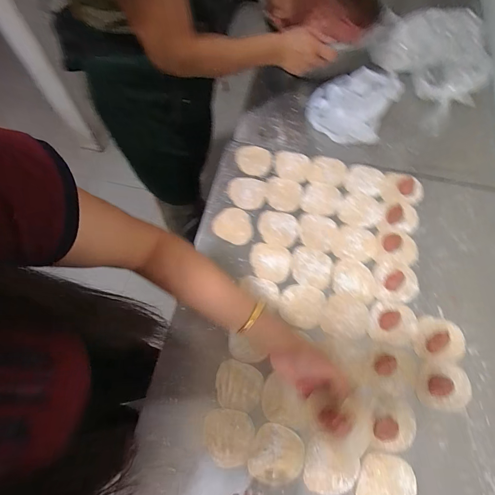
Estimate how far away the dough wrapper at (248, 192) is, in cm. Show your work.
Edge pixels: (226, 192), (265, 192)
Actual size ≈ 8.2 cm
Size in the image = 265 - 226 = 39 px
Focal length ≈ 310 px
Depth = focal length * actual size / size in the image = 310 * 8.2 / 39 = 65.2 cm
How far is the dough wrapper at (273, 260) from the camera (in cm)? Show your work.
Edge pixels: (249, 262), (291, 262)
Actual size ≈ 7.9 cm
Size in the image = 291 - 249 = 42 px
Depth = focal length * actual size / size in the image = 310 * 7.9 / 42 = 58.3 cm
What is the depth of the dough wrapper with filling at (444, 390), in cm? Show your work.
Edge pixels: (416, 386), (471, 386)
Actual size ≈ 9.0 cm
Size in the image = 471 - 416 = 55 px
Depth = focal length * actual size / size in the image = 310 * 9.0 / 55 = 50.7 cm
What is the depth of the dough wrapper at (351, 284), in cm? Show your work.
Edge pixels: (337, 261), (370, 303)
Actual size ≈ 10.0 cm
Size in the image = sqrt((370 - 337)^2 + (303 - 261)^2) = 53 px
Depth = focal length * actual size / size in the image = 310 * 10.0 / 53 = 58.5 cm
